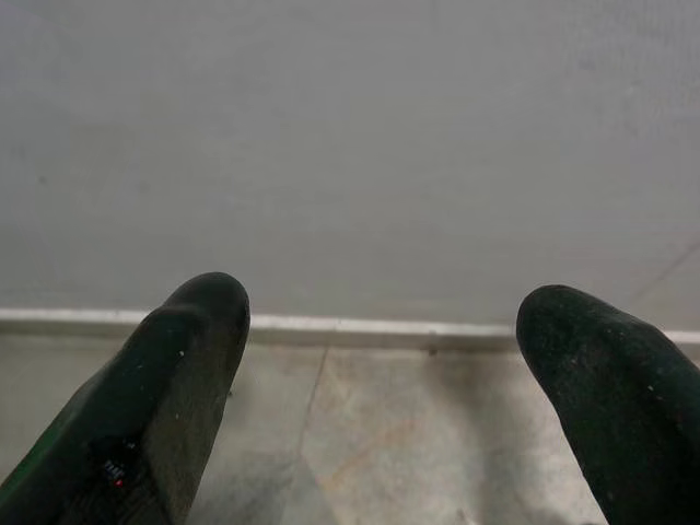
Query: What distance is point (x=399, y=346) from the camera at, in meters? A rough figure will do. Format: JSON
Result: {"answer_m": 0.67}
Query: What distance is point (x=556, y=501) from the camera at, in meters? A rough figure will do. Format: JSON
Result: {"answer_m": 0.60}
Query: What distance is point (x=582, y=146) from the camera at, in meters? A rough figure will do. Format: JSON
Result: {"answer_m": 0.30}
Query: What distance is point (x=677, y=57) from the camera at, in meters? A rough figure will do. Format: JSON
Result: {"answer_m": 0.25}
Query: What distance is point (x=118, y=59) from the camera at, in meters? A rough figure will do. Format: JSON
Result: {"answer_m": 0.26}
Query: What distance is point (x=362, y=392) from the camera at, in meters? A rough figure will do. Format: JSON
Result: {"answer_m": 0.68}
